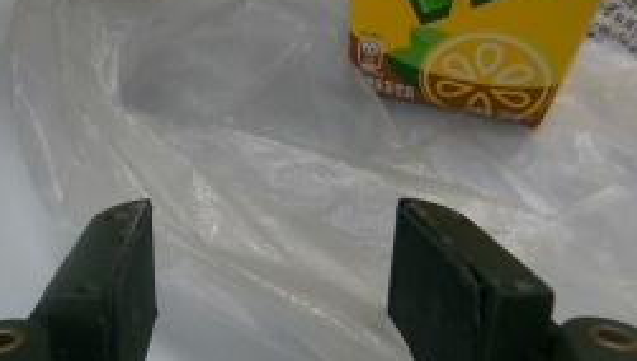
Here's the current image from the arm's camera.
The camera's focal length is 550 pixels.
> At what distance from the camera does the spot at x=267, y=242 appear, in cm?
16.8 centimeters
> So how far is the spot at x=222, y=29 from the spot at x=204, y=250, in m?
0.100 meters
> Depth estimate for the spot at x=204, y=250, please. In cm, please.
16.7 centimeters
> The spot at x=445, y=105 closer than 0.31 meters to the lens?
yes
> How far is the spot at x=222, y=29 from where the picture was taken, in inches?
8.8 inches
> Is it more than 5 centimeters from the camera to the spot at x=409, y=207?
yes
